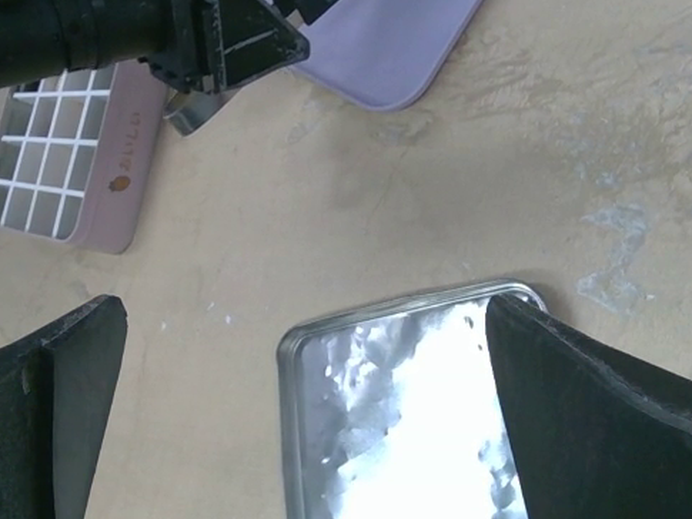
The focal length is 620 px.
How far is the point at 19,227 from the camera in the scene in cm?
56.5

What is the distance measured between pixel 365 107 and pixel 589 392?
13.95 inches

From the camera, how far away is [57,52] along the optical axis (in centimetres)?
29.2

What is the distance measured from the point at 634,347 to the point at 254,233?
0.889ft

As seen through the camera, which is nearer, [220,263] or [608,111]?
[608,111]

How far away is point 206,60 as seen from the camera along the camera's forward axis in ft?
1.10

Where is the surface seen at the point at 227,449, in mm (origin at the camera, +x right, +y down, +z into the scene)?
(-87, 139, 452)

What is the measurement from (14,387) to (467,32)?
1.233 feet

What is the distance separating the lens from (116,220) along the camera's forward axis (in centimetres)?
53.3

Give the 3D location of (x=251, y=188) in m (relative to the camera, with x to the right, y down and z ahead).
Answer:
(-0.074, -0.055, 0.481)

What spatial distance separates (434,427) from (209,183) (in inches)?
10.67

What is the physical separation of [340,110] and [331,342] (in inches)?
6.59

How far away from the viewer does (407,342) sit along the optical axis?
0.38 m

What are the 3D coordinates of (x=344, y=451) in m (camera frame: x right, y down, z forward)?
(-0.002, 0.121, 0.395)

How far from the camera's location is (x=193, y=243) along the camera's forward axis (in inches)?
19.94

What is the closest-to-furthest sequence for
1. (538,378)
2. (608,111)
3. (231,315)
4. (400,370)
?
(538,378) < (608,111) < (400,370) < (231,315)

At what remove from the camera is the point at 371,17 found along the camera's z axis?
44.2 centimetres

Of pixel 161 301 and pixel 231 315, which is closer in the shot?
pixel 231 315

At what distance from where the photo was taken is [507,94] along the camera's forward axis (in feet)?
1.25

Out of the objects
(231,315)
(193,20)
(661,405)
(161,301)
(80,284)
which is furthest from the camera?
(80,284)

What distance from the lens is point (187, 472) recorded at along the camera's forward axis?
0.47 meters

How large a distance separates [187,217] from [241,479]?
215 millimetres

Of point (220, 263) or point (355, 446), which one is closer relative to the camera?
point (355, 446)
